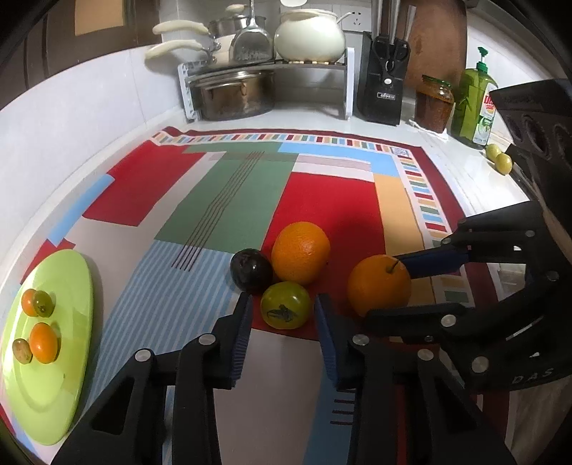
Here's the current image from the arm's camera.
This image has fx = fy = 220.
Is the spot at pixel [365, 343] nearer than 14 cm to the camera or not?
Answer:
yes
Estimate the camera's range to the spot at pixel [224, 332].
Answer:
8.2 cm
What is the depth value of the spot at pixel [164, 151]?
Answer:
33.6 cm
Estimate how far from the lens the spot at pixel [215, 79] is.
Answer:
36.3 cm
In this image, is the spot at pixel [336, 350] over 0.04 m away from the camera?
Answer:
yes
